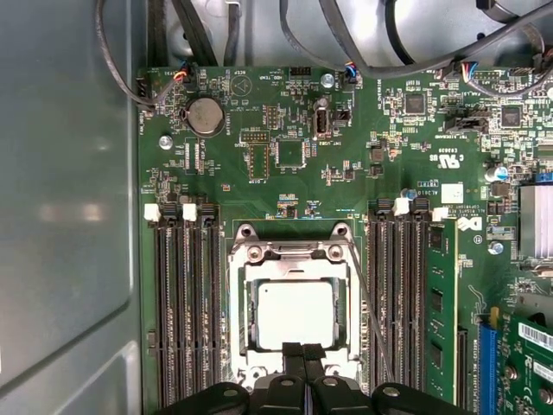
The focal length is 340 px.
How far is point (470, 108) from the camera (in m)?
0.201
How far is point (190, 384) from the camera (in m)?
0.199
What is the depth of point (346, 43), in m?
0.159
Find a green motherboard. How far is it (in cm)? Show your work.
Location: (417, 163)
Opposite edges: (140, 239), (527, 240)
Span in pixels = √((527 − 140)² + (240 − 239)²) = 387 px
Physical span ≈ 22.6 cm
Depth = focal length × physical span / span in pixels = 340 × 22.6 / 387 = 19.9 cm
